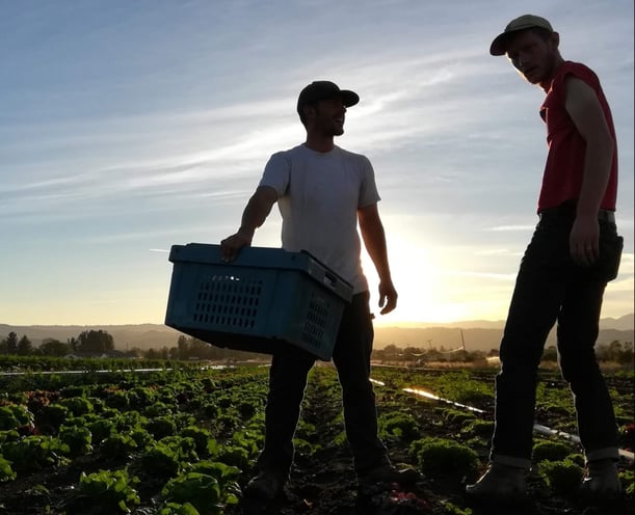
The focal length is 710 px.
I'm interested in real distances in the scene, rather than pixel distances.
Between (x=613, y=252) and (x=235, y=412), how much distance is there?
27.9 ft

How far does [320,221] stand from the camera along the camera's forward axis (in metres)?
4.18

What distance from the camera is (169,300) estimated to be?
3.79 m

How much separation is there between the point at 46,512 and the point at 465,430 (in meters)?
4.82

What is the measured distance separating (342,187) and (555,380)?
2159 centimetres

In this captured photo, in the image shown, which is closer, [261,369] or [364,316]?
[364,316]

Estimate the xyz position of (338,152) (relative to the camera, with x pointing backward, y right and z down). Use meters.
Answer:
(-4.41, 0.13, -0.66)

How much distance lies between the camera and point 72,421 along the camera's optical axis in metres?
8.59

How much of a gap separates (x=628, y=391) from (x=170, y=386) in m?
11.8

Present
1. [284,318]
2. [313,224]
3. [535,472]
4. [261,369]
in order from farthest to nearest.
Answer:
[261,369] → [535,472] → [313,224] → [284,318]

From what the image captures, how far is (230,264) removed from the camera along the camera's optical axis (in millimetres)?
3646

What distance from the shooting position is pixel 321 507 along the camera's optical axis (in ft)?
13.4

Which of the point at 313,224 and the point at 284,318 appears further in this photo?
the point at 313,224

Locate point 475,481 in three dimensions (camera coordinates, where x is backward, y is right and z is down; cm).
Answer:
(-460, 102, 145)

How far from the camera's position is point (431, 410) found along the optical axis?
1170 centimetres

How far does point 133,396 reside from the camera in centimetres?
1405

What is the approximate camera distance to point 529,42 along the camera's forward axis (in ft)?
12.3

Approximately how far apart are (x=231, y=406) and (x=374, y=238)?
9093 millimetres

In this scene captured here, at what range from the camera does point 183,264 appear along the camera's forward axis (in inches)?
151

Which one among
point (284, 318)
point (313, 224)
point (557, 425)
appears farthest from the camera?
point (557, 425)

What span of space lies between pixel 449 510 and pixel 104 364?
31593 millimetres

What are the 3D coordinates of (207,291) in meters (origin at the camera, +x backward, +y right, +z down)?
(-3.66, -0.57, 0.17)

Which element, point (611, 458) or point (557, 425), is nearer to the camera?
point (611, 458)
